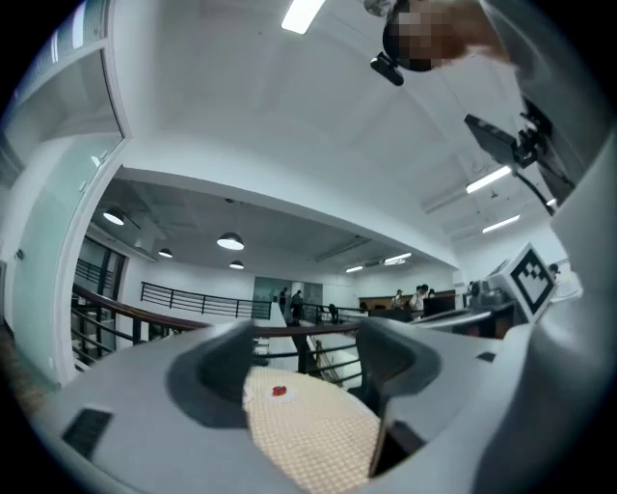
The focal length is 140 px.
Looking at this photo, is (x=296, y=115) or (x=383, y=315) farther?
(x=296, y=115)

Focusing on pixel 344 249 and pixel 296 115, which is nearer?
pixel 296 115

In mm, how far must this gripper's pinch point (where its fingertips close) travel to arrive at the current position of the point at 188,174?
1608

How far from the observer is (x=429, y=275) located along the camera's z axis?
4.84 m

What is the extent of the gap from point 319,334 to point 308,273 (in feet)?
19.65

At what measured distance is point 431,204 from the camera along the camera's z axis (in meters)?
3.04

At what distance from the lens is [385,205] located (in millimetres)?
2263

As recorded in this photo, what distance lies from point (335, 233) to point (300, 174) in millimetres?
3531

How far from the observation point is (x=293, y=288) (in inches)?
275.44

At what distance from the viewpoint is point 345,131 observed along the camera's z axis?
205.9 centimetres

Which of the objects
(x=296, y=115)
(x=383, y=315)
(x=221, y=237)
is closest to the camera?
(x=383, y=315)

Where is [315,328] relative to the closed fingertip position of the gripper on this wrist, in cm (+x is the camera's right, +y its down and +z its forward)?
(4.9, 68.4, 114.2)

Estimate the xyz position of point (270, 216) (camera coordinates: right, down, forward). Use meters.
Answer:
(-1.159, -0.958, 4.181)

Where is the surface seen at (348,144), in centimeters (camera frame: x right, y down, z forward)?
(70.7, -190.6, 227.3)

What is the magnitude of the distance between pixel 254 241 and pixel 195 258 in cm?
275.9

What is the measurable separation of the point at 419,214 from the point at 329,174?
2.66 m

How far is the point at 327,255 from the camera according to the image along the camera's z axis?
6568 mm

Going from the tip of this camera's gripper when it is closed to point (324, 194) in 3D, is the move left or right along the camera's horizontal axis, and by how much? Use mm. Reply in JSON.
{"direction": "right", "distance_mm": 168}

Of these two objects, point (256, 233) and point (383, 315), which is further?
point (256, 233)

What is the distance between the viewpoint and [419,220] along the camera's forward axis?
2.88 metres

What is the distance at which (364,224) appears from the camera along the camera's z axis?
1.83 metres

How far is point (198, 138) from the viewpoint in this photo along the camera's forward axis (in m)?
1.15

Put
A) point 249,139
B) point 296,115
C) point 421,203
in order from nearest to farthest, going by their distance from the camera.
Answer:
point 249,139, point 296,115, point 421,203

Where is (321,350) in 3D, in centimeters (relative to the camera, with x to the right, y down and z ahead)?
(11.3, 96.6, 121.8)

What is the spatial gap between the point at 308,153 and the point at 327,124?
2.729 ft

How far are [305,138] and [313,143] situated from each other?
151 mm

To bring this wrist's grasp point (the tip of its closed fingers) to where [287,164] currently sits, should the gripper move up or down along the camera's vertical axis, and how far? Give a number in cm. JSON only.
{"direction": "up", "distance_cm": 105.2}
